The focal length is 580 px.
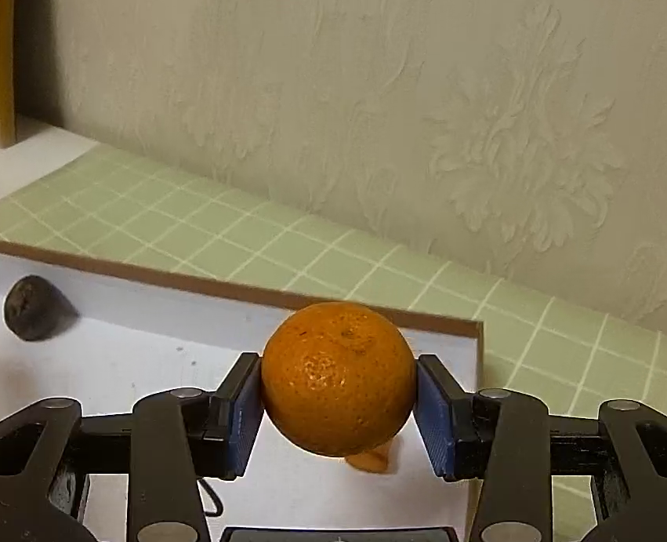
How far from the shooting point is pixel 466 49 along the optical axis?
0.35m

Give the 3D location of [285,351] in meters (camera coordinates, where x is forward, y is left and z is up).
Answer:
(0.130, 0.011, -0.018)

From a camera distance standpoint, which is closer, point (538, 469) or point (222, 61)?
point (538, 469)

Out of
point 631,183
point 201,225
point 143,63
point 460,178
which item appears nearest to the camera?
point 631,183

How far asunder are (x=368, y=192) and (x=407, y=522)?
26.7cm

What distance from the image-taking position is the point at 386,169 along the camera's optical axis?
426 mm

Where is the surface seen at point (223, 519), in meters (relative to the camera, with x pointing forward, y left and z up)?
(0.236, 0.047, -0.109)

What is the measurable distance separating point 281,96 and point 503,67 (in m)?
0.18

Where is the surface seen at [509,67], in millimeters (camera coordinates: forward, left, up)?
(338, -109, 125)

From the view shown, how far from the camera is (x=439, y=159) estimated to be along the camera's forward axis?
1.304 ft

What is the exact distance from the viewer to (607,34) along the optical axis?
294 mm

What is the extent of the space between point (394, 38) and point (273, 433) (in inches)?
10.33

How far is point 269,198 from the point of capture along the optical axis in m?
0.51

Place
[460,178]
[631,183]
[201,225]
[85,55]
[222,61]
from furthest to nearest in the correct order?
[85,55] → [222,61] → [201,225] → [460,178] → [631,183]

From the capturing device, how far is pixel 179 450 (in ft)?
0.26

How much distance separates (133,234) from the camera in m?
0.42

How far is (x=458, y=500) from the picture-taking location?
0.25 metres

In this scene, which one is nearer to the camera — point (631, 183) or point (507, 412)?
point (507, 412)

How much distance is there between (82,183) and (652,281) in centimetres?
46.5

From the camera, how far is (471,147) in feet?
1.25

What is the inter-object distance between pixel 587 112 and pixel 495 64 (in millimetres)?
65
